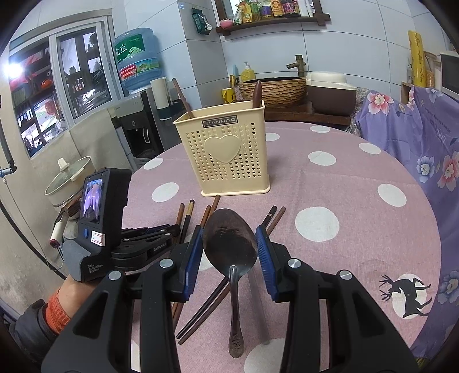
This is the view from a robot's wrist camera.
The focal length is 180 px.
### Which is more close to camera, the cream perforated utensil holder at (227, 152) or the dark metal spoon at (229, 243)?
dark metal spoon

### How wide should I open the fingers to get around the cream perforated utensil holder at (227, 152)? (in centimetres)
13.0

